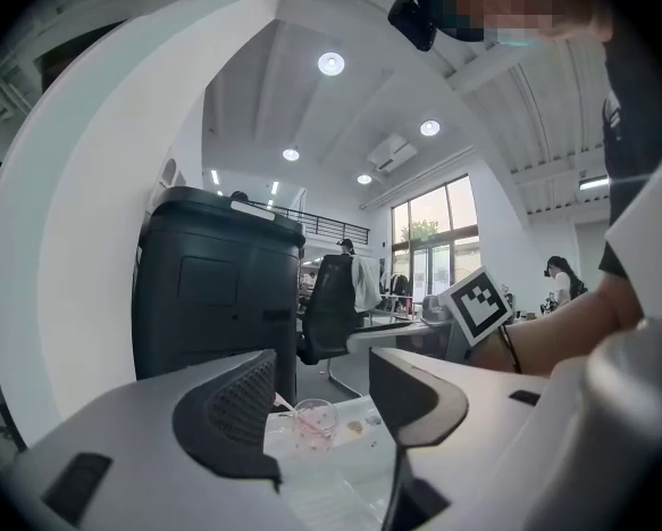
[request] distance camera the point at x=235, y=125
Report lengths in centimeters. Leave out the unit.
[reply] 399
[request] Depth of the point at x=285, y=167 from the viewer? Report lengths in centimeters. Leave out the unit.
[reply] 556
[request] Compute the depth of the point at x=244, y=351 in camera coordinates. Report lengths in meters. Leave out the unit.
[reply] 0.44
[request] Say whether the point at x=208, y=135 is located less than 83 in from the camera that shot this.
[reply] no
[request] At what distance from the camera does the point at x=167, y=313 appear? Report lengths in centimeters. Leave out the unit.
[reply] 31
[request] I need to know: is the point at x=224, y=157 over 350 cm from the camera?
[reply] yes
